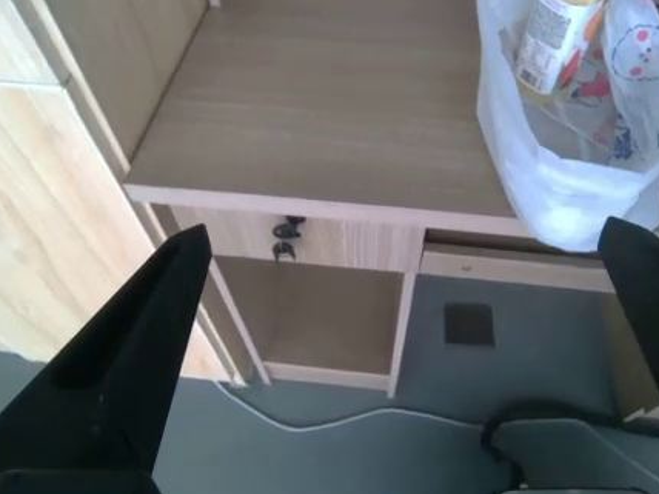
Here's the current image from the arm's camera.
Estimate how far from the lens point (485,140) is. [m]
0.522 metres

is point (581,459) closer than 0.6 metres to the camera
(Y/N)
N

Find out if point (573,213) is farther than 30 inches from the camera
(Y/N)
N

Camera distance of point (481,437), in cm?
104.7 centimetres

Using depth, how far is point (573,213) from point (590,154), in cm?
15.5 centimetres

